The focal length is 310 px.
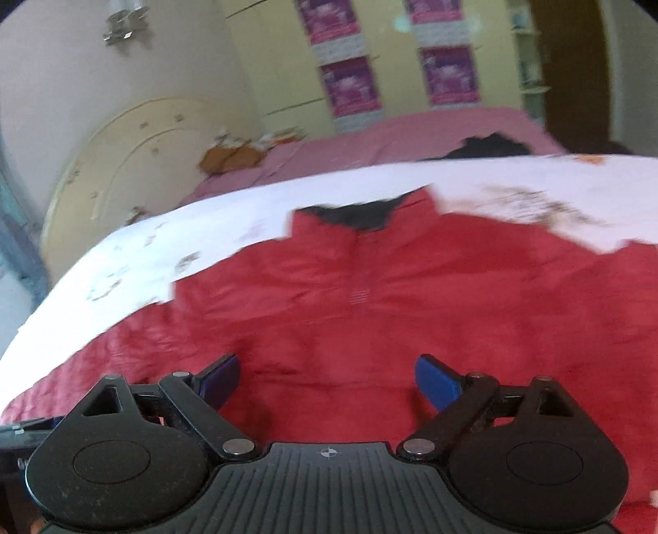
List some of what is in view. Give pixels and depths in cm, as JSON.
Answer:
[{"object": "cream headboard", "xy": [136, 164], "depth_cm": 114.4}, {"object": "dark garment", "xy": [490, 148], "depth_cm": 82.5}, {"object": "collar", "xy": [358, 216], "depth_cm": 35.6}, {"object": "jacket", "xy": [370, 296], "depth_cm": 26.2}, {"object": "pink bedcover", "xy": [391, 136], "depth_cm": 137.8}]

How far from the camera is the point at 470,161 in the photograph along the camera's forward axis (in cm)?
43.0

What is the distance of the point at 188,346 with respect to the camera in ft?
0.896

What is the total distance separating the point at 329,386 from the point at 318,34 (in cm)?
232.8

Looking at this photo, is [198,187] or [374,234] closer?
[374,234]

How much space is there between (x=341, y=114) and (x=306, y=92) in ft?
1.043

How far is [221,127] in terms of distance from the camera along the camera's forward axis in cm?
170.3

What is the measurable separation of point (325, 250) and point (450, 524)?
0.288 metres

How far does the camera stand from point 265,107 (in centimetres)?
209.6

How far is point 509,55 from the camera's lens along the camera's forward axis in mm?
1435

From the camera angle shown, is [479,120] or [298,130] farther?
[298,130]

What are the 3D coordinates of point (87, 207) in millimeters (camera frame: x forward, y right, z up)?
(928, -994, 320)

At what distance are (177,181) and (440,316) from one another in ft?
5.177

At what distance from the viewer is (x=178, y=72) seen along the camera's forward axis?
1.305 meters

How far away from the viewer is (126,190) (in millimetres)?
1108

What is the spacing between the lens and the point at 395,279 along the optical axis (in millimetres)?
266

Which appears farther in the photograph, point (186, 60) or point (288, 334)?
point (186, 60)

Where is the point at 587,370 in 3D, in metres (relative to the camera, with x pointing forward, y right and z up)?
(0.154, 0.176, -0.058)
